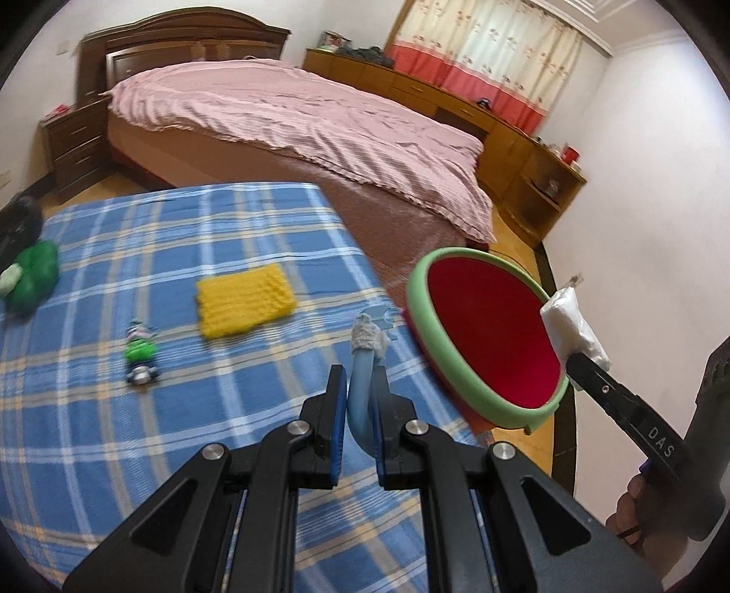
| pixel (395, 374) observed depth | 23.2 cm |
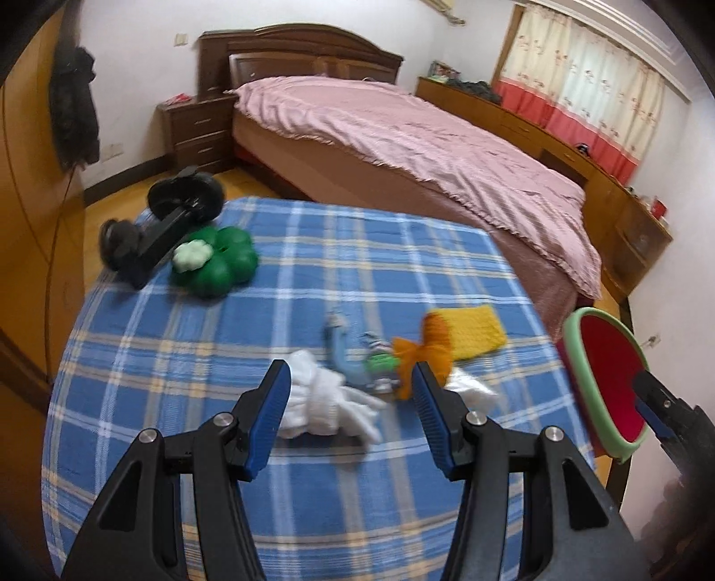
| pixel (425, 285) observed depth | 30.9 cm |
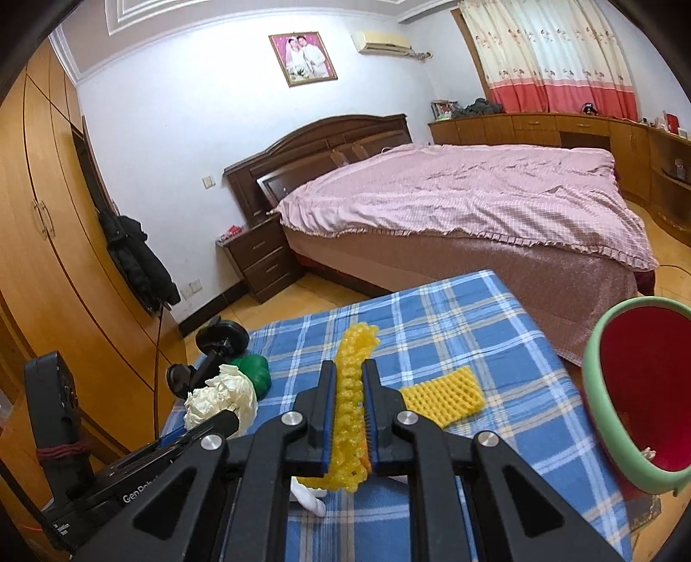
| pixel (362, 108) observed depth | 221.7 cm |
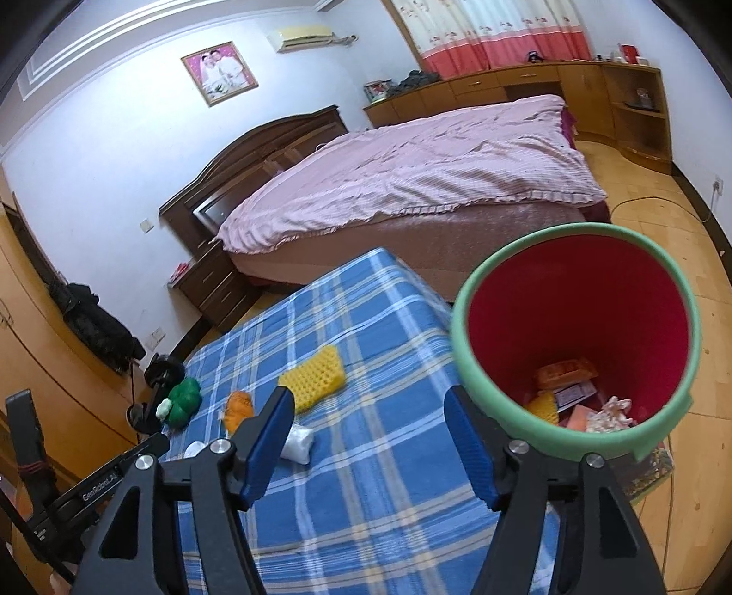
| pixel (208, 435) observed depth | 30.8 cm |
